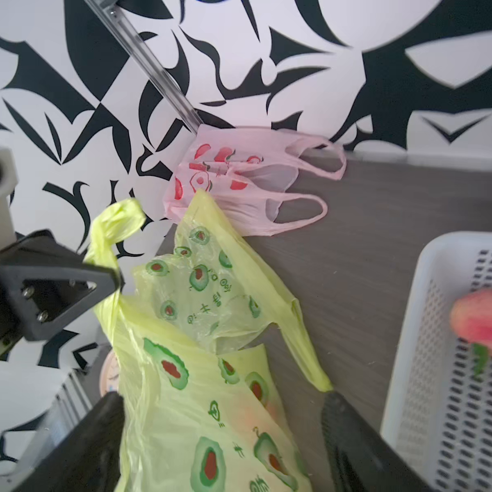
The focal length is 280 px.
To reach the white basket @ column 478, row 436 in this image, which way should the peach @ column 489, row 316 go vertically?
=> down
After a forward step of 180 millimeters, would the gripper's fingertips sit beyond the white basket @ column 478, row 436? (Y/N)
=> Y
Does the white basket @ column 478, row 436 have to be shifted right or left in the frame to come in line with the gripper?
=> left
Answer left or right: which side of the hand is the peach @ column 489, row 316 on in the photo?
=> right
